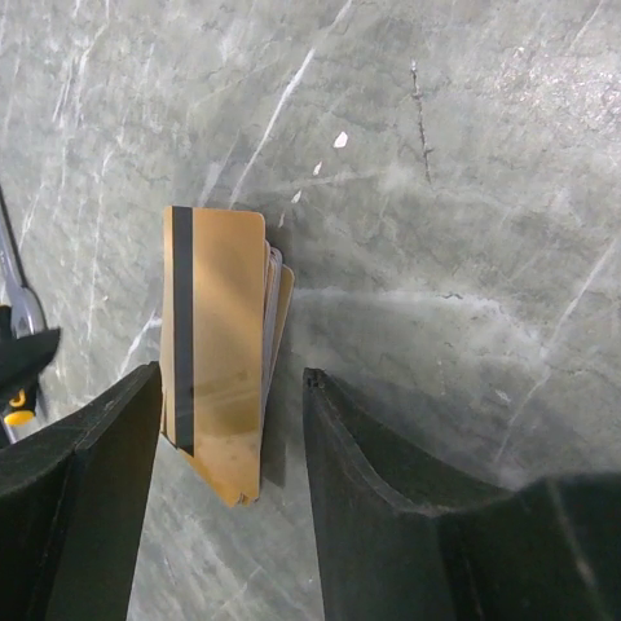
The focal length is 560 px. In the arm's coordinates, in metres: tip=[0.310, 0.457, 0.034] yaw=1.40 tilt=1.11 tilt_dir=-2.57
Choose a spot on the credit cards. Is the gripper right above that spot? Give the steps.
Credit cards: at (217, 337)
Spot straight below the gripper: (270, 370)
Error right in the image ≈ -0.015 m
Error up in the image ≈ 0.009 m
Image right, in the arm's axes = (cos(yaw), sin(yaw)) = (cos(1.40), sin(1.40)) = (0.170, 0.985)
Image up, in the arm's axes = (-sin(yaw), cos(yaw)) = (-0.985, 0.170)
Move = error right × image right + error up × image up = -0.015 × (0.170, 0.985) + 0.009 × (-0.985, 0.170) = (-0.011, -0.013) m
Target = tip + move = (0.310, 0.457) + (-0.011, -0.013) = (0.299, 0.444) m
Distance to move = √((-0.011)² + (-0.013)²) = 0.017 m
Lined up (within 0.02 m)? 0.017 < 0.02, so yes
